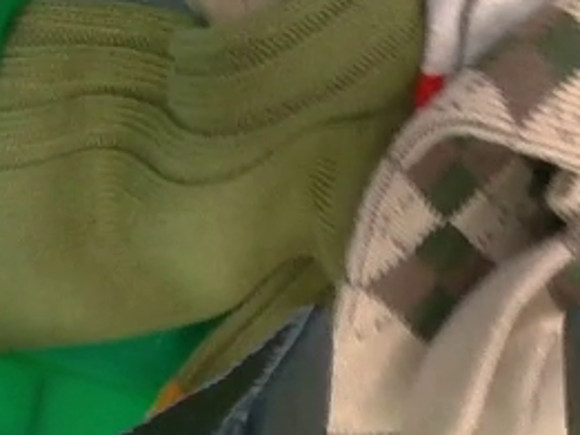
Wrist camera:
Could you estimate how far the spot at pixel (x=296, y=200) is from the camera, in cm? roughly 18.1 cm
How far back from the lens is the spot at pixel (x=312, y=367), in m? roughly 0.122 m
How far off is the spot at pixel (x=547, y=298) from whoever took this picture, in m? roughly 0.170 m
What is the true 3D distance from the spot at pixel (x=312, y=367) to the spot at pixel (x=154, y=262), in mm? roughly 86 mm
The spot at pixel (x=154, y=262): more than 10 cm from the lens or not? yep
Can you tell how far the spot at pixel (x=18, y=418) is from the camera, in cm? roughly 19.8 cm
